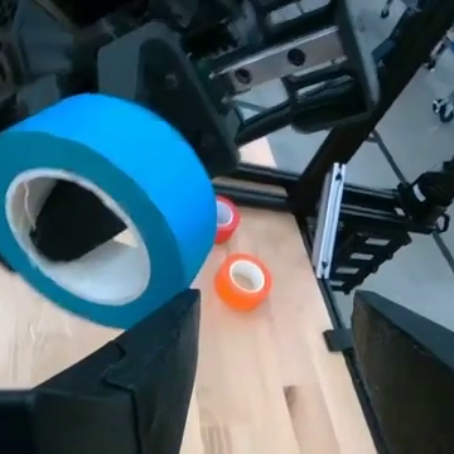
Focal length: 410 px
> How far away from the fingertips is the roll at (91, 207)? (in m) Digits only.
0.057
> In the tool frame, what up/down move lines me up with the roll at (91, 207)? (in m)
0.022 up
